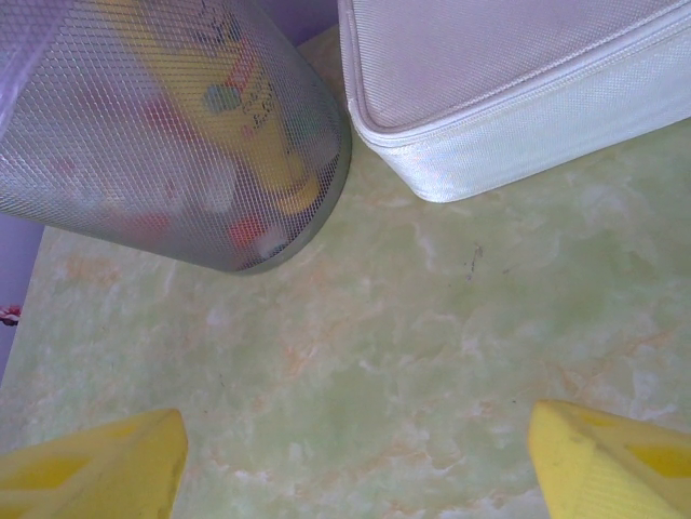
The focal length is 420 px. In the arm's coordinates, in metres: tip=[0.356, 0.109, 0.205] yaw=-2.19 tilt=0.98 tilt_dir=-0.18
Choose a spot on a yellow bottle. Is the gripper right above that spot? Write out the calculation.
Yellow bottle: pixel (192, 43)
Going straight down, the gripper lands at: (537, 434)
Error right in the picture ≈ -0.101 m
Error up in the picture ≈ 0.195 m
Picture right, in the arm's axes = (cos(yaw), sin(yaw)) = (cos(-2.19), sin(-2.19)) = (-0.580, -0.814)
Picture up, in the arm's axes = (-sin(yaw), cos(yaw)) = (0.814, -0.580)
Move = error right × picture right + error up × picture up = -0.101 × (-0.580, -0.814) + 0.195 × (0.814, -0.580) = (0.217, -0.031) m
New position = tip + move = (0.356, 0.109) + (0.217, -0.031) = (0.573, 0.078) m
Length of the move = √(0.217² + (-0.031)²) = 0.219 m
Lined up (within 0.02 m)? 0.219 ≥ 0.02, so no
